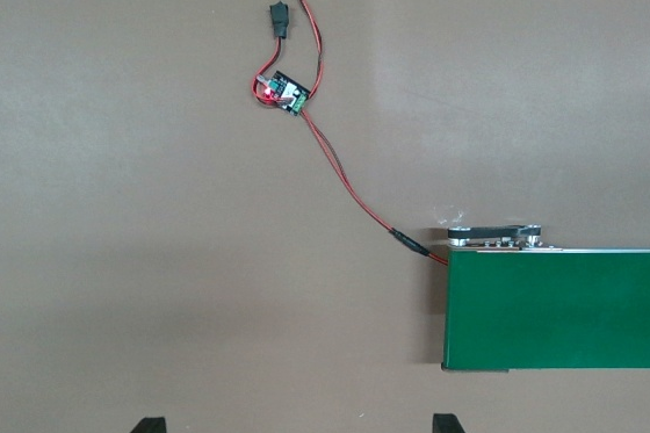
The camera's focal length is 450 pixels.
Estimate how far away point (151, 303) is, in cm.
61.0
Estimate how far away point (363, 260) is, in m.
0.601
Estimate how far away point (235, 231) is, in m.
0.593
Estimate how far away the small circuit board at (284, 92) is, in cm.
54.6
